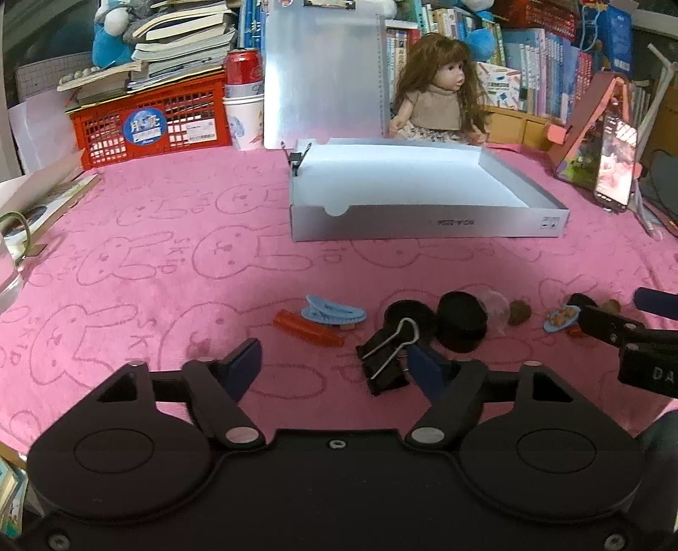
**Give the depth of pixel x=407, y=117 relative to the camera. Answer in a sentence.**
It's about 51.7 centimeters away.

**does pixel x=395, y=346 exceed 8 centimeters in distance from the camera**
Yes

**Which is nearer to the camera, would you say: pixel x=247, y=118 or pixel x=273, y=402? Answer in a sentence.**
Pixel x=273, y=402 is the nearer one.

